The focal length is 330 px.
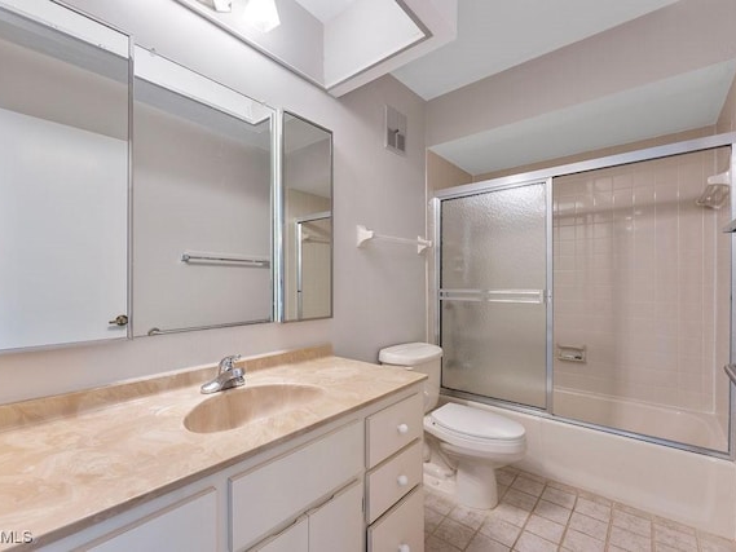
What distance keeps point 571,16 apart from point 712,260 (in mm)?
1754

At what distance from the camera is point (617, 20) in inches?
68.5

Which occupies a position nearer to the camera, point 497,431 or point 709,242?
point 497,431

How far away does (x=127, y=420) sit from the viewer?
0.84 metres

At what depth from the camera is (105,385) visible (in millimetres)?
942

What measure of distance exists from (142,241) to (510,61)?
222 cm

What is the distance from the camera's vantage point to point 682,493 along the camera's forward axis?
65.2 inches

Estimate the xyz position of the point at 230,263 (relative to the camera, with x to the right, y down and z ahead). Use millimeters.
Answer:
(-552, -53, 1310)

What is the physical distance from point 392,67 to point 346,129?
15.1 inches

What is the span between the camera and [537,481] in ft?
6.49

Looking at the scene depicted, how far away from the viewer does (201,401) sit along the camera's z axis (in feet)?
3.30

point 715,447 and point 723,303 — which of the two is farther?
point 723,303

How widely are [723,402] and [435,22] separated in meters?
2.50

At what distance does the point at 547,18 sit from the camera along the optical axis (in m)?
1.72

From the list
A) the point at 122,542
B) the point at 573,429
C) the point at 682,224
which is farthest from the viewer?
the point at 682,224

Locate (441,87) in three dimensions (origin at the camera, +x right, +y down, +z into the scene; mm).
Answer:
(498, -1290, 2282)

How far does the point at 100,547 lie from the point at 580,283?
2956 mm

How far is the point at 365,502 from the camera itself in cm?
103

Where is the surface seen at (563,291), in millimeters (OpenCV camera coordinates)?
(1500, 117, 2619)

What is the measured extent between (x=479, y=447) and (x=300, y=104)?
1.85 meters

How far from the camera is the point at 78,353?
2.98ft

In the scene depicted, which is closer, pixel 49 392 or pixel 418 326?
pixel 49 392

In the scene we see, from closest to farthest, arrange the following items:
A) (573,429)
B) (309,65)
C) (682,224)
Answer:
(309,65) < (573,429) < (682,224)
